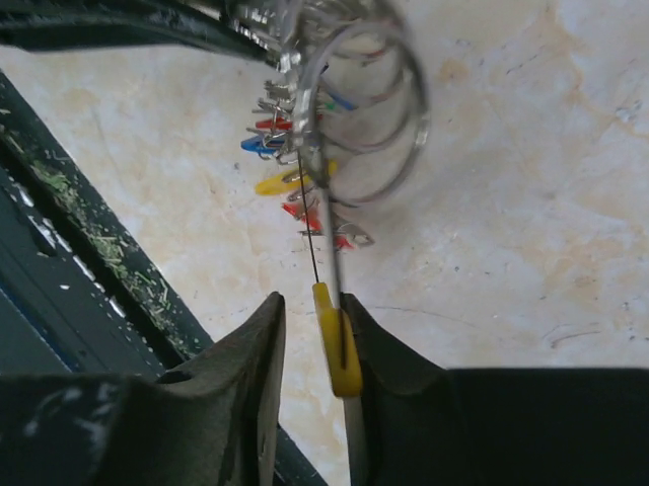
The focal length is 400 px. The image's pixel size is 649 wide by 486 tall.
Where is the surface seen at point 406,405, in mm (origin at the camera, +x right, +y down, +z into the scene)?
(10, 20, 50)

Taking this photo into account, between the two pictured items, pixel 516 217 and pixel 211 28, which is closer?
pixel 211 28

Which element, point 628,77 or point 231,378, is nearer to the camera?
point 231,378

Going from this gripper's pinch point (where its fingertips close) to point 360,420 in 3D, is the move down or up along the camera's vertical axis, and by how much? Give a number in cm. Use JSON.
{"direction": "down", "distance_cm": 2.0}

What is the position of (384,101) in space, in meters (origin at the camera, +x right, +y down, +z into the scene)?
(0.032, -0.076, 0.208)

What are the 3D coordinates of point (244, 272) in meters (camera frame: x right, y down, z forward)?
(-0.049, 0.016, 0.246)

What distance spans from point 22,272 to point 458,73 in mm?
303

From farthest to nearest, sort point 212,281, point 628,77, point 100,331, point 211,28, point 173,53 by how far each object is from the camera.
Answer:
point 100,331 → point 212,281 → point 173,53 → point 628,77 → point 211,28

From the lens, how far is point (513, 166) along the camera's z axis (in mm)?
206

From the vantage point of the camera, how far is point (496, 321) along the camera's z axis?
0.753 ft

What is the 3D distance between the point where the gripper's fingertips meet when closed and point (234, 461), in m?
0.088

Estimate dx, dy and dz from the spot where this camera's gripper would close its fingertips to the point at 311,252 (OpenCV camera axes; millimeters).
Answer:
(-4, -16, 87)

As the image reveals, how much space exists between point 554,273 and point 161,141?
23.6 cm

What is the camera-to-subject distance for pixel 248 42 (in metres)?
0.109

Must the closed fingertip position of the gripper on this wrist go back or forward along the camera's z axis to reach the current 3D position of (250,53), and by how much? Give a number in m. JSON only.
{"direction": "back", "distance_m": 0.038}

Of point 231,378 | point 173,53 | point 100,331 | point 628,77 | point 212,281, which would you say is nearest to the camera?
point 231,378

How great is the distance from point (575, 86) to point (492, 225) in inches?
3.05

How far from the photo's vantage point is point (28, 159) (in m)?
0.267

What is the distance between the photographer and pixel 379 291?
236 mm

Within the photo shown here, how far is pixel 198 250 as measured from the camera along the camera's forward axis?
247 millimetres

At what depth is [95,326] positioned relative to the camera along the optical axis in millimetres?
272

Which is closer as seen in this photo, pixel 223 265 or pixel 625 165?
pixel 625 165

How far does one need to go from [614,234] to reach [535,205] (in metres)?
0.044

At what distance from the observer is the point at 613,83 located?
190mm

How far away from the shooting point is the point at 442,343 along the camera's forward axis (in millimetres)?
238

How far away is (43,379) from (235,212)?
207mm

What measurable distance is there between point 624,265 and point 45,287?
1.174 feet
